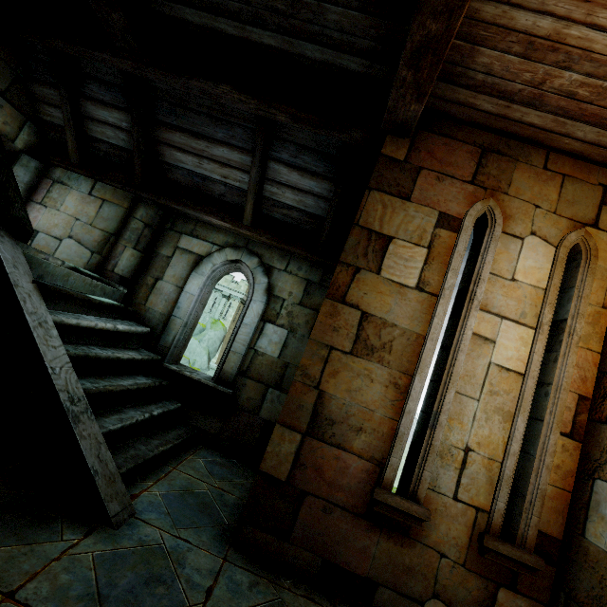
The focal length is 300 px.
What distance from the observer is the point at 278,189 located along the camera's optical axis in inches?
175

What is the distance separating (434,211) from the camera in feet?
10.3

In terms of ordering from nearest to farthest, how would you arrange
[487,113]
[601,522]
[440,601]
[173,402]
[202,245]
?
[601,522] → [440,601] → [487,113] → [173,402] → [202,245]

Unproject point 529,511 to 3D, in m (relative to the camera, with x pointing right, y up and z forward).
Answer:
(1.92, -1.76, 2.57)

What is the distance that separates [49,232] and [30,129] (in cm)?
175

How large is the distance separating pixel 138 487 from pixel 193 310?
8.38 ft

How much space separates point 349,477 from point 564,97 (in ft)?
12.8

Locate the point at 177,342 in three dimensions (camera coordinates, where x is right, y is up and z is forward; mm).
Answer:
(-1962, -614, 4738)

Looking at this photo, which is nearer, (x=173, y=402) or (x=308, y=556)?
(x=308, y=556)

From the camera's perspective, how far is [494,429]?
2725 millimetres

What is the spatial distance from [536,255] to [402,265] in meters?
1.33

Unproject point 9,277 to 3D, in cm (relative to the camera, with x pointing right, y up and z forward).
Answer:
(-258, 23, 267)

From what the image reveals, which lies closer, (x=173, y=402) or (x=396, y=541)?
(x=396, y=541)

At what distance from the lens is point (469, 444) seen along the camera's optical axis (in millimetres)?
2705

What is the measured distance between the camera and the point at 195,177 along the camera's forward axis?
471 centimetres

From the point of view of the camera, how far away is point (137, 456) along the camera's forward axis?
3039 mm

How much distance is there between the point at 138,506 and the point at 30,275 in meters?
2.38

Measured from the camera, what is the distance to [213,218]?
4758mm

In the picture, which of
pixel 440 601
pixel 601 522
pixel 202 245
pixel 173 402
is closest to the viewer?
pixel 601 522

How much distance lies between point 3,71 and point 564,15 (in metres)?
6.70

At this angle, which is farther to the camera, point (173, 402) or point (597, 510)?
point (173, 402)

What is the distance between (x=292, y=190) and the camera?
438 centimetres

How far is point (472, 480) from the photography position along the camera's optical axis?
265 centimetres
